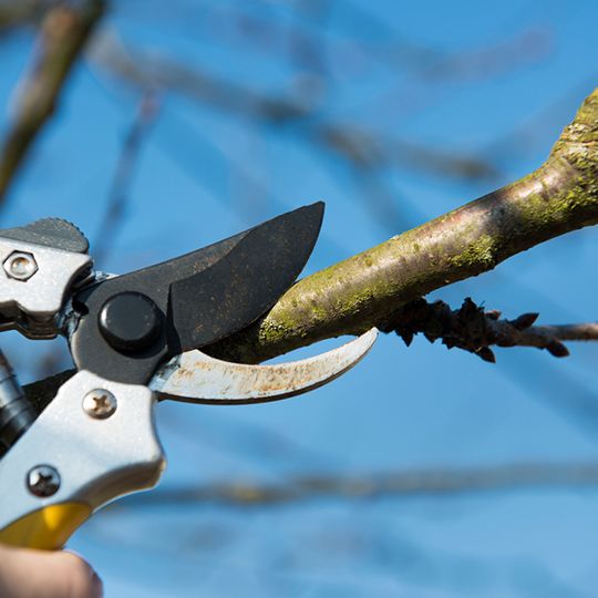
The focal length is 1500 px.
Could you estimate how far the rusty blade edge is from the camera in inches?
Relative to the camera, the rusty blade edge sits at a depth of 15.2 inches.

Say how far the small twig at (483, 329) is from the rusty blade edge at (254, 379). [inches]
In the real scene, the small twig at (483, 329) and the rusty blade edge at (254, 379) are separated by 2.7 inches, point to point.

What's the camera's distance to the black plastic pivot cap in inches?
Seen from the camera, the black plastic pivot cap lies at a depth of 15.5 inches.

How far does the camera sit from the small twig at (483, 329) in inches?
The camera sees the small twig at (483, 329) at a depth of 16.3 inches.

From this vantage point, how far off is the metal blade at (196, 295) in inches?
In this image, the depth of the metal blade at (196, 295) is roughly 15.8 inches.

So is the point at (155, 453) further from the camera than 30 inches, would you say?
No.

